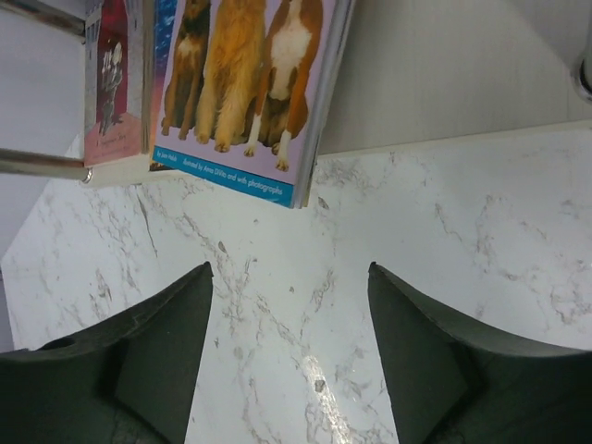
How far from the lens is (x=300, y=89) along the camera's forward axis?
17.6 centimetres

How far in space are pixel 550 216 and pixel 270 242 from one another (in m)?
0.212

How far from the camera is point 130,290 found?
480 mm

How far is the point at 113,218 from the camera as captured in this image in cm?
50.8

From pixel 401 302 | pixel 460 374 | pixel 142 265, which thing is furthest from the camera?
pixel 142 265

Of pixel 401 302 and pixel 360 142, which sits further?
pixel 360 142

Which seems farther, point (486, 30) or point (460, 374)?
point (486, 30)

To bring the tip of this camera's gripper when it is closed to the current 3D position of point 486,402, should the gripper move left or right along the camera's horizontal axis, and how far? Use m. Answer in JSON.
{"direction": "right", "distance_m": 0.034}

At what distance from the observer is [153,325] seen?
0.088m

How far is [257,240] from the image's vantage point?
0.341 meters

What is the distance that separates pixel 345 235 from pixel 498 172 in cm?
11.4

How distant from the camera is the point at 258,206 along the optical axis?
0.340 metres

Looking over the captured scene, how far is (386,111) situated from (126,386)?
176 millimetres

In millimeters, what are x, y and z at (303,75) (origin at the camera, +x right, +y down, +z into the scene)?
(5, -71, 175)

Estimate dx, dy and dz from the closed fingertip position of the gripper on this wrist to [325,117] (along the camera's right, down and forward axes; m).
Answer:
(0.017, -0.072, 0.027)

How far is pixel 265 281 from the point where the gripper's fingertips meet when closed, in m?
0.191

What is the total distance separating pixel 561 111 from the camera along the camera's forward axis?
0.492ft

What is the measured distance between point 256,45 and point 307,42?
0.118ft

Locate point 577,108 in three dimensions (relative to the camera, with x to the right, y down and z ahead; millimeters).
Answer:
(116, -47, 147)

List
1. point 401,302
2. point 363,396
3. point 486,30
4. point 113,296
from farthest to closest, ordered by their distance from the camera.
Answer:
point 113,296, point 363,396, point 486,30, point 401,302

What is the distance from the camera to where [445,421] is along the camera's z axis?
2.95 inches

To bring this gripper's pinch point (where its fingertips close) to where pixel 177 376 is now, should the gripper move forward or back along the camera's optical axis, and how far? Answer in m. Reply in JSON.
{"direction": "back", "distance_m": 0.045}

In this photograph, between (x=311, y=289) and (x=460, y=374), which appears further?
(x=311, y=289)

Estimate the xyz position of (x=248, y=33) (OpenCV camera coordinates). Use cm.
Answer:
(-2.6, -10.5, 20.0)

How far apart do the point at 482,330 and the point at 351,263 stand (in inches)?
7.83

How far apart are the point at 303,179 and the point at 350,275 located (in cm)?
12.6

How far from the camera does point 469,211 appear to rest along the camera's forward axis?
23.0cm
